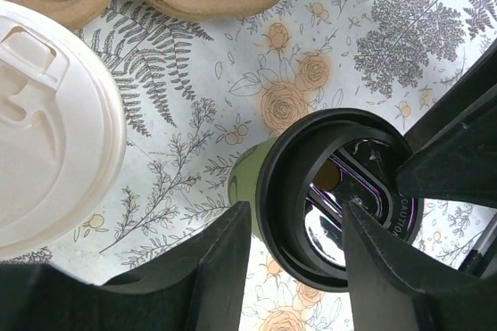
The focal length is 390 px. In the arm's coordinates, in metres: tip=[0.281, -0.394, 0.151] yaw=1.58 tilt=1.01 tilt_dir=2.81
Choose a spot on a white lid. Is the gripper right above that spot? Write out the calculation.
White lid: pixel (24, 124)
Spot straight below the gripper: (278, 201)
Gap right in the image ≈ -0.091 m
Gap up in the image ≈ 0.028 m
Image right, in the arm's axes = (cos(yaw), sin(yaw)) = (cos(1.58), sin(1.58)) = (-0.009, 1.000)
Image up, in the arm's axes = (-sin(yaw), cos(yaw)) = (-1.000, -0.009)
Move = gap right · image right + gap up · image up = -0.091 · (-0.009, 1.000) + 0.028 · (-1.000, -0.009) = (-0.027, -0.091) m
New position = tip + move = (0.281, -0.394) + (-0.027, -0.091) = (0.254, -0.485) m
Distance to move = √((-0.027)² + (-0.091)²) = 0.095 m
Lined up (within 0.02 m)? 0.095 ≥ 0.02, so no
